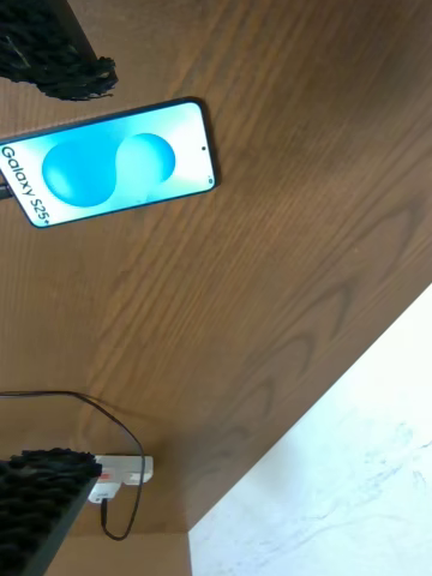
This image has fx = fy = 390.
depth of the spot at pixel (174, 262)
38.0 cm
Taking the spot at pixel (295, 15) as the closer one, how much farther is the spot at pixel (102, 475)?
36.5 cm
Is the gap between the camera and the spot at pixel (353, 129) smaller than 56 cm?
Yes
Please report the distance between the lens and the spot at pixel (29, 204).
30.5 cm
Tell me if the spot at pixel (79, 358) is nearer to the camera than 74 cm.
Yes
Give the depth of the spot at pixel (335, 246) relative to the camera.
39.5 cm
